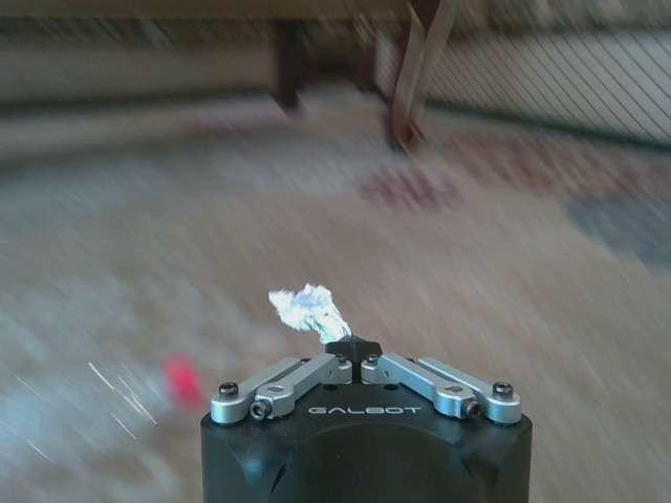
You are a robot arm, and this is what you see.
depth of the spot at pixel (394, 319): 49.8cm
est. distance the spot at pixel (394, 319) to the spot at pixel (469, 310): 10.0cm
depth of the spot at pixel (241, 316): 49.6cm
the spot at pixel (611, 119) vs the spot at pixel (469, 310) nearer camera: the spot at pixel (469, 310)
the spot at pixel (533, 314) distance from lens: 51.4cm
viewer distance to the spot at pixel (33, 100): 148.2cm
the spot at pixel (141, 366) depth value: 42.5cm
